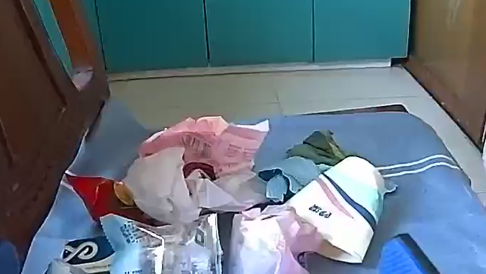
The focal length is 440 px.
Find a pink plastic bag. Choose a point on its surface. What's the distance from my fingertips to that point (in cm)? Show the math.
Where the fingertips would meet: at (196, 230), depth ≈ 13.1 cm
Pink plastic bag: at (217, 147), depth ≈ 38.1 cm
Ahead = object depth − fingertip depth = 38.1 − 13.1 = 25.0 cm
Right of the fingertips ≈ 1.7 cm
Down from the fingertips ≈ -0.7 cm
Straight-line distance = √(ahead² + right² + down²) = √(25.0² + 1.7² + (-0.7)²) = 25.1 cm
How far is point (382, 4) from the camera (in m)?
1.64
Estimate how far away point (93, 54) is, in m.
0.53
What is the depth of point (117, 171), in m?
0.50
